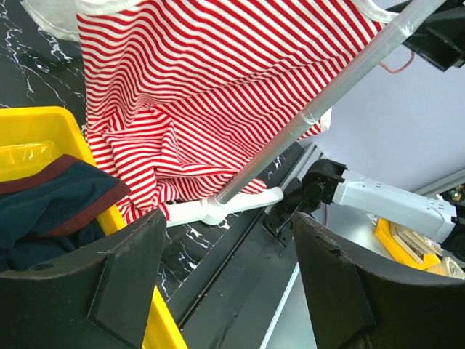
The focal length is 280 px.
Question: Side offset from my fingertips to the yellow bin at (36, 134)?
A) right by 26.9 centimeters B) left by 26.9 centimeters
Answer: B

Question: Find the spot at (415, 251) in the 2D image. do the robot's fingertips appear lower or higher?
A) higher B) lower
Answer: A

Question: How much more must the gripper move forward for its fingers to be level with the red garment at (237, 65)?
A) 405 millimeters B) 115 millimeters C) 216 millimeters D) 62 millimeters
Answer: C

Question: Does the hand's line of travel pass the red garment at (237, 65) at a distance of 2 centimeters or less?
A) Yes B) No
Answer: B

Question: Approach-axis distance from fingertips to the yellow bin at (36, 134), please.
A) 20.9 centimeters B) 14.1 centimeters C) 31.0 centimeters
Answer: A

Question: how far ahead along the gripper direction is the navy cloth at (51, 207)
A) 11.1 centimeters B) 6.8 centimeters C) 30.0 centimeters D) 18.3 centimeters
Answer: B

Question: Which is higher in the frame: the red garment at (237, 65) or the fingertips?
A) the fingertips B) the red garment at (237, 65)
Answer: B

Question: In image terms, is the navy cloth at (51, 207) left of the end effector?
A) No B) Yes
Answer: B

